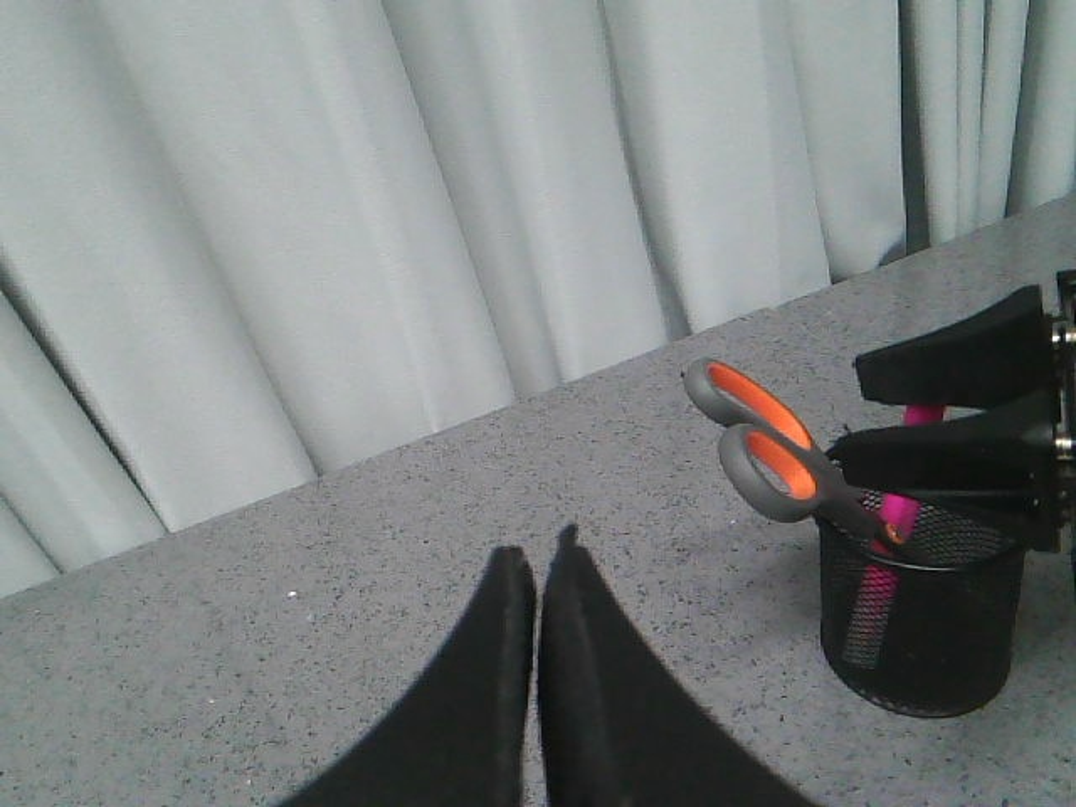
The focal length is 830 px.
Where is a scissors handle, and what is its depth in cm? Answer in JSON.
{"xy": [730, 399], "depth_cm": 33.2}
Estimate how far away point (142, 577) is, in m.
0.55
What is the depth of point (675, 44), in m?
0.56
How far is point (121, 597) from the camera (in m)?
0.53
